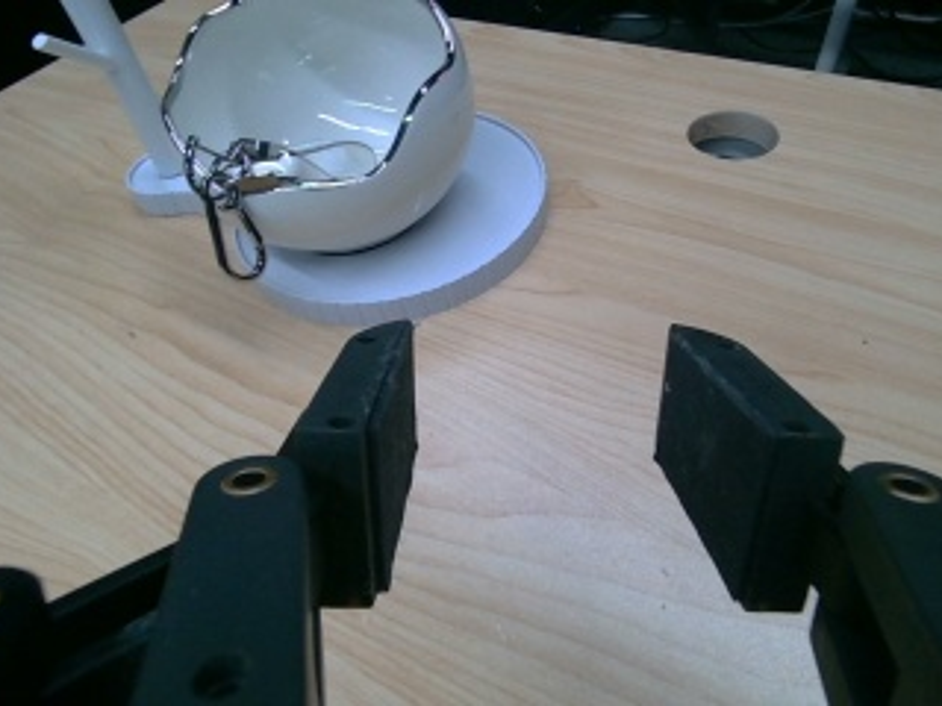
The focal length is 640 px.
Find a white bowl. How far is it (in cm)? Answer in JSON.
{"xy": [316, 92], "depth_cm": 33.3}
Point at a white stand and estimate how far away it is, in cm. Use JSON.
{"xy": [157, 183], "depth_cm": 37.5}
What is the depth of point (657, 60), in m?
0.43
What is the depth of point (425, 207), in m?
0.29
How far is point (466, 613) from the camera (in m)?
0.21
